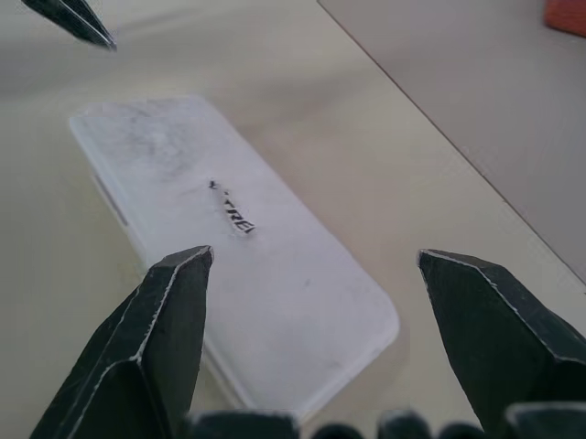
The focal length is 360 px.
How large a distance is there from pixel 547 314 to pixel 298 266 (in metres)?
0.117

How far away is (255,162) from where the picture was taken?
0.211 m

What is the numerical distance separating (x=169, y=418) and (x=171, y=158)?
157 millimetres

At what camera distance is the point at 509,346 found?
0.065 meters

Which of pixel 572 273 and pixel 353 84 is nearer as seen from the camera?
pixel 572 273

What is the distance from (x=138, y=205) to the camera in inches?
7.08

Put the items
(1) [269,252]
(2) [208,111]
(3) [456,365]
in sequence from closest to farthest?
(3) [456,365], (1) [269,252], (2) [208,111]

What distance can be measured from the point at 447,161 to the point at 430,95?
0.065 m

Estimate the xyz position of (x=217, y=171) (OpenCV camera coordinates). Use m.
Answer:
(-0.039, -0.026, 0.199)

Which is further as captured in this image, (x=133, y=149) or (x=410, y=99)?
(x=410, y=99)

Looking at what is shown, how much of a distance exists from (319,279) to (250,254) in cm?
3.4

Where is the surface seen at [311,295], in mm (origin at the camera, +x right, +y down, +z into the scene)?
(10, 35, 165)

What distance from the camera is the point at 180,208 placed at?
0.181 m

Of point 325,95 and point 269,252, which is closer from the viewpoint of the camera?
point 269,252

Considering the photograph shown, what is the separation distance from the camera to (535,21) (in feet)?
1.082

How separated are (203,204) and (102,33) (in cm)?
8.6

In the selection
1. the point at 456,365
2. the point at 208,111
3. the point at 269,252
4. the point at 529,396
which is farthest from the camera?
the point at 208,111

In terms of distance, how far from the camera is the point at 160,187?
0.612ft

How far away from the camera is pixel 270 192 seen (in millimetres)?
198

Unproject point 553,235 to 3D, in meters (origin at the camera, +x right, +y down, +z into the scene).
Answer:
(0.163, 0.010, 0.222)

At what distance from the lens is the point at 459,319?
0.081 metres

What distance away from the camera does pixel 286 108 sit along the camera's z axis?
257 mm

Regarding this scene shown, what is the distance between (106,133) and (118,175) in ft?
0.105
